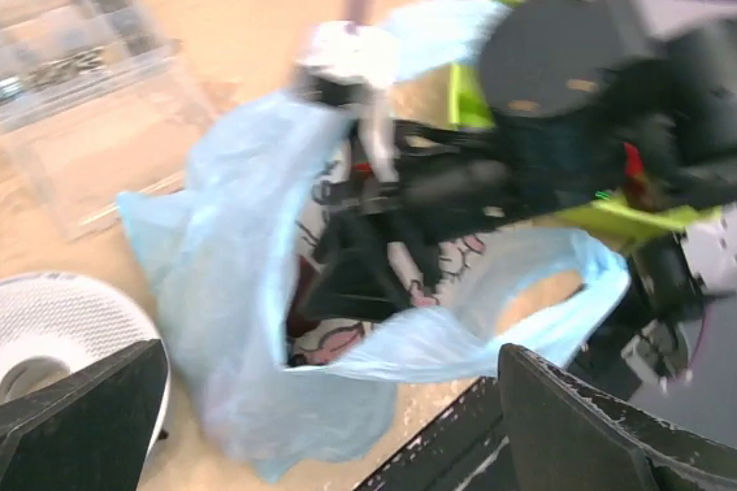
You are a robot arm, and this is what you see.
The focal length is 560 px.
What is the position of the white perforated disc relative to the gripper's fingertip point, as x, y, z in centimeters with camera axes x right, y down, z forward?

(-24.7, 2.4, 30.3)

